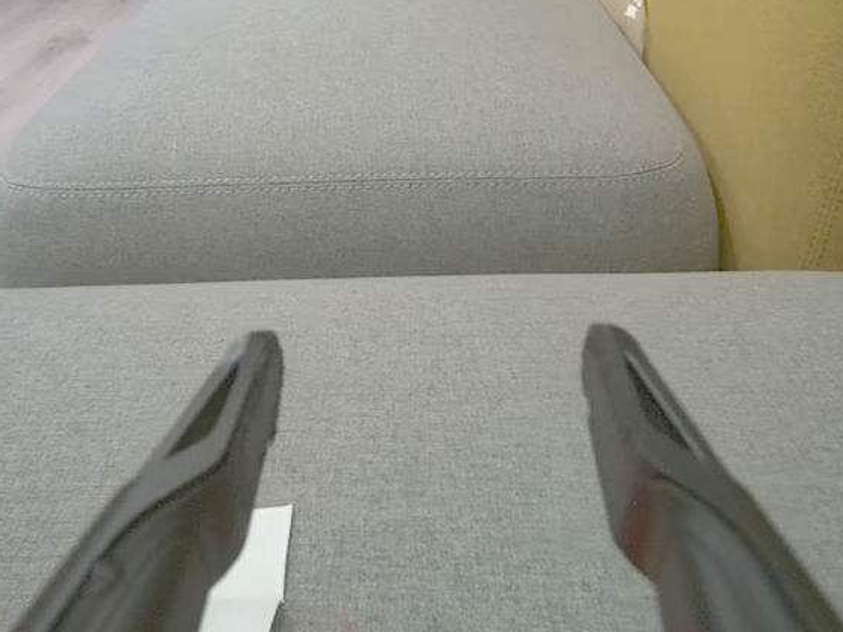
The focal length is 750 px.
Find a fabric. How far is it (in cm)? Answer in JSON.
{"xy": [369, 108], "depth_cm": 56.0}
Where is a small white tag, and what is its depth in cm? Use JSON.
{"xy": [625, 2], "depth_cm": 81.1}
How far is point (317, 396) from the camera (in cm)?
27.7
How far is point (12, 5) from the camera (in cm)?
219.4
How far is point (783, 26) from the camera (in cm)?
48.7
